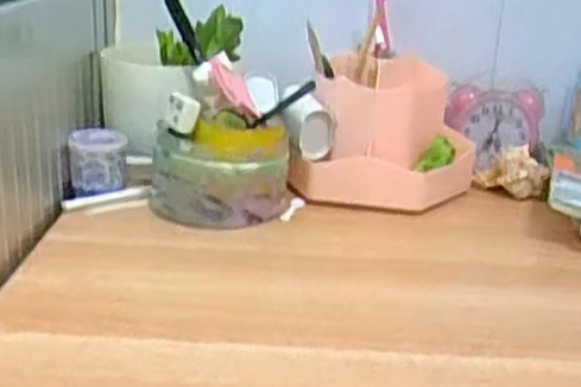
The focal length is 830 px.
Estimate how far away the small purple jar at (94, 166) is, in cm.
75.1
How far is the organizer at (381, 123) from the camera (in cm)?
77.9
